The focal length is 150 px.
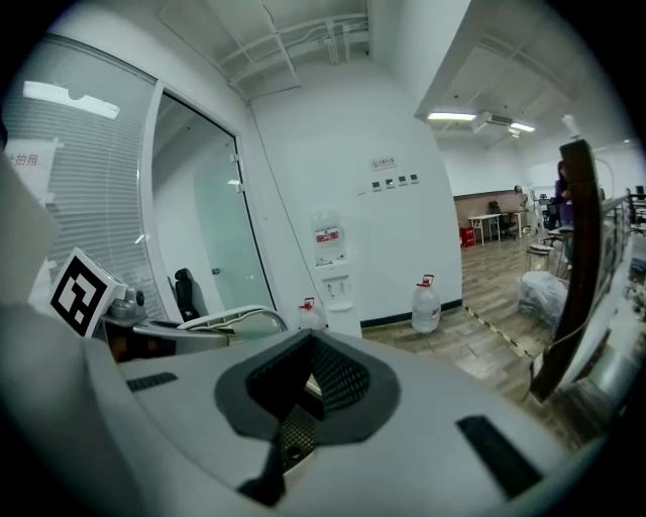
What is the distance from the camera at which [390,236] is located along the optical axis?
4.328 ft

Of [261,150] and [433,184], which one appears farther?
[261,150]

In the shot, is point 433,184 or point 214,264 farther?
point 214,264

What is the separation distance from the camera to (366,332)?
55.54 inches

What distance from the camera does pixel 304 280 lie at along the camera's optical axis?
152.9cm

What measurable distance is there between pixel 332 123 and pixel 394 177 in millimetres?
799

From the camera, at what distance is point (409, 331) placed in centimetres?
123.5

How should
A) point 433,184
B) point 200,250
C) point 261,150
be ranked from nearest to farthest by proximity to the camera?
point 433,184 → point 261,150 → point 200,250

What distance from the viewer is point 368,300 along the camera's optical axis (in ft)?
4.815

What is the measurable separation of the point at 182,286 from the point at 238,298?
1200 millimetres

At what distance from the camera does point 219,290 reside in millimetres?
1623

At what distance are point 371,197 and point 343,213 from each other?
297 millimetres

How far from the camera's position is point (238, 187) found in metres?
1.207

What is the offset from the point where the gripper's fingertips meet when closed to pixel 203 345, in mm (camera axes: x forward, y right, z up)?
(9, -107, -34)

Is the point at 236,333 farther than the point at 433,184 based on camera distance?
No

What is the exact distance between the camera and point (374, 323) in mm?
1486

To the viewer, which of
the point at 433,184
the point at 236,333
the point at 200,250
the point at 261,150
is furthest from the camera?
the point at 200,250

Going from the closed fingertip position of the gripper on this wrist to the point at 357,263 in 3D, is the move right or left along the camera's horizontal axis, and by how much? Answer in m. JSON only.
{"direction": "right", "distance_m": 0.362}

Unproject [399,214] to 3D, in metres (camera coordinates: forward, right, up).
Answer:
(1.268, 0.715, 0.387)

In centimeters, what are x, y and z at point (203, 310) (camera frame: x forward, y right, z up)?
(184.9, -171.1, -78.2)

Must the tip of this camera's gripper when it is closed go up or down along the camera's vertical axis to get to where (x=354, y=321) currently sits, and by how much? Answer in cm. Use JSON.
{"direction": "down", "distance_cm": 50.6}

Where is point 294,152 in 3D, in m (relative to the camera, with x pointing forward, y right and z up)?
(1.327, -0.257, 1.030)

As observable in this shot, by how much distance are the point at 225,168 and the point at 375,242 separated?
161.4 cm

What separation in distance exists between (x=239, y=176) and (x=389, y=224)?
142.5cm

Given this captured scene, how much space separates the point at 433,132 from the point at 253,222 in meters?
1.935

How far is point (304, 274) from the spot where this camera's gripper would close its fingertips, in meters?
1.425

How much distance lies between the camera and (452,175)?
5.932ft
